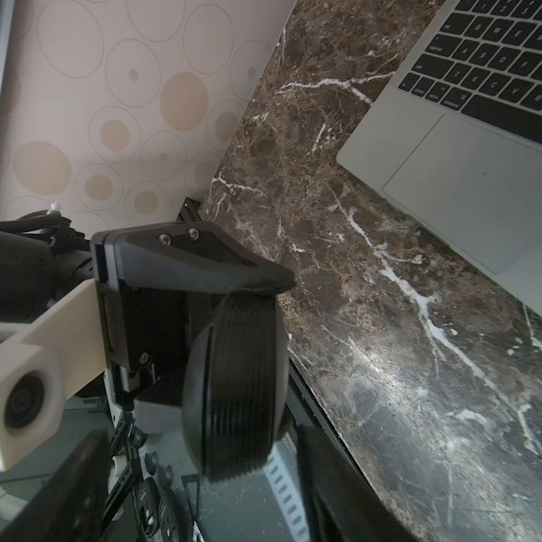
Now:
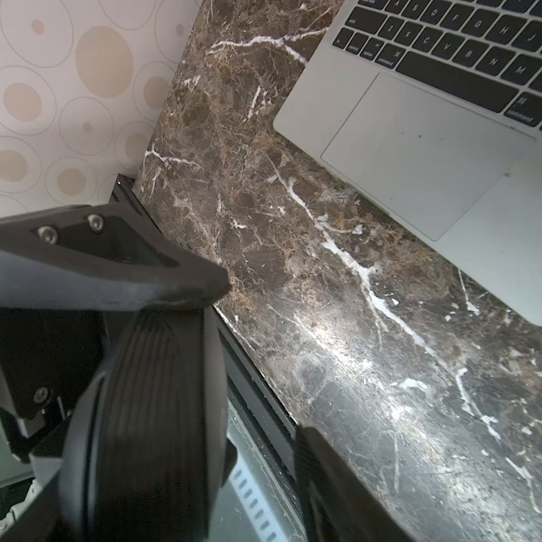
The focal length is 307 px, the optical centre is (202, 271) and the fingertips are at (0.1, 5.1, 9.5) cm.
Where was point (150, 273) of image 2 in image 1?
[238, 269]
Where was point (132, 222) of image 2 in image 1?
[220, 235]
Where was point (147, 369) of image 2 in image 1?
[240, 327]
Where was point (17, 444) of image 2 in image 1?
[121, 395]
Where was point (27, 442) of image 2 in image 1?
[128, 395]
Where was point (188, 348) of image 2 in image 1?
[266, 320]
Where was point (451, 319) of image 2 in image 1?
[515, 353]
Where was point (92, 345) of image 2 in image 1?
[176, 331]
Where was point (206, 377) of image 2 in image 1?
[277, 344]
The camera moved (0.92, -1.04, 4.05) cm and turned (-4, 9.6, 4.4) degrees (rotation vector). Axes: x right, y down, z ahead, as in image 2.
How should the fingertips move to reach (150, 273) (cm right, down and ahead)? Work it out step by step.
Same point in image 1: (238, 269)
Lens distortion: small
With the camera's turn undone = (238, 269) rotated by (4, -9.6, -4.4) degrees = (185, 247)
Disparity in x = 185 - 150 = 35 px
Pixels from centre = 185 - 202 = -17 px
Depth = (focal length * move right - pixels from centre * move ahead) / disparity = (307 * 0.92 - (-17) * 4.05) / 35 = (282.44 - (-68.85)) / 35 = 351.29 / 35 = 10.0 cm
Right of the camera = (x - centre x) * depth / focal length = (150 - 202) * 10.0 / 307 = -1.7 cm
Down from the camera = (y - centre y) * depth / focal length = (273 - 271) * 10.0 / 307 = 0.1 cm
From the fingertips = (right, down, depth) - fingertips = (-1.7, 0.1, 10.0) - (0.1, 5.1, 9.5) = (-1.8, -5.0, 0.5) cm
Is that point where the fingertips would close? no
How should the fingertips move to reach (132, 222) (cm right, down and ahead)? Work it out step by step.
Same point in image 1: (220, 235)
Lens distortion: small
With the camera's turn undone = (220, 235) rotated by (4, -9.6, -4.4) degrees = (165, 213)
Disparity in x = 165 - 132 = 33 px
Pixels from centre = 165 - 202 = -37 px
Depth = (focal length * move right - pixels from centre * move ahead) / disparity = (307 * 0.92 - (-37) * 4.05) / 33 = (282.44 - (-149.85)) / 33 = 432.29 / 33 = 13.1 cm
Right of the camera: about -3.0 cm
Down from the camera: about -1.9 cm
From the fingertips = (right, down, depth) - fingertips = (-3.0, -1.9, 13.1) - (0.1, 5.1, 9.5) = (-3.1, -7.0, 3.6) cm
Is that point where the fingertips would close? no
